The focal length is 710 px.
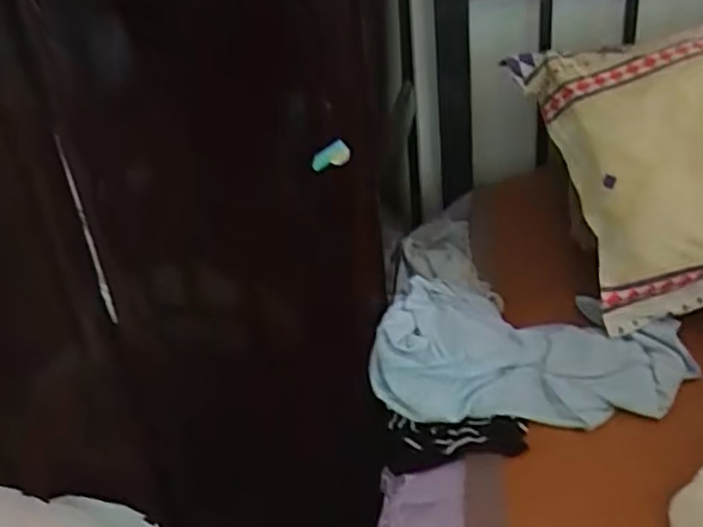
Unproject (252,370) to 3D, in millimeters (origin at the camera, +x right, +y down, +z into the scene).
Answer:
(-176, 189, 1247)

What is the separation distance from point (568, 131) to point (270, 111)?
0.40 m

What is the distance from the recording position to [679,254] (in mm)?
916

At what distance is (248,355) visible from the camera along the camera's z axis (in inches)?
48.69

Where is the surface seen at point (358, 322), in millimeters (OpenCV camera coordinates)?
(11, 87, 1034)

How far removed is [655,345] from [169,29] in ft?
2.54

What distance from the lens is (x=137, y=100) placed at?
3.785 ft

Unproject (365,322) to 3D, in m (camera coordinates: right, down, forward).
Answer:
(0.021, 0.086, 1.025)

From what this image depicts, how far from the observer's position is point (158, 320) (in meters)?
1.24

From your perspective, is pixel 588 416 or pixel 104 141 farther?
pixel 104 141

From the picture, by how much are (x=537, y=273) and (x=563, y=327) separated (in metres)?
0.42

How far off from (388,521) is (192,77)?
0.65 m

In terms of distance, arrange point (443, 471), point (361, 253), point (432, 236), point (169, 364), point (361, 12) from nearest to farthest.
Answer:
point (361, 12)
point (443, 471)
point (361, 253)
point (432, 236)
point (169, 364)

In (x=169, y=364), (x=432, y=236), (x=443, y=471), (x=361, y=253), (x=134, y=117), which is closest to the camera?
(x=443, y=471)

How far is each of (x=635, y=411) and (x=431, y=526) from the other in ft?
0.86

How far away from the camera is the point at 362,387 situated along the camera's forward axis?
1.11m

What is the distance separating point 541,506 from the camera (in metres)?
0.71

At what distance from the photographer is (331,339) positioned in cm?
109.5

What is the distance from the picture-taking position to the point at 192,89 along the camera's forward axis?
101.3cm

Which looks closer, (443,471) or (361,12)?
(361,12)

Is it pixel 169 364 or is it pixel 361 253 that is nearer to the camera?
pixel 361 253

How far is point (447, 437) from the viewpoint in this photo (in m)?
0.80

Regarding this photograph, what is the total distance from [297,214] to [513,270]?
0.52 metres
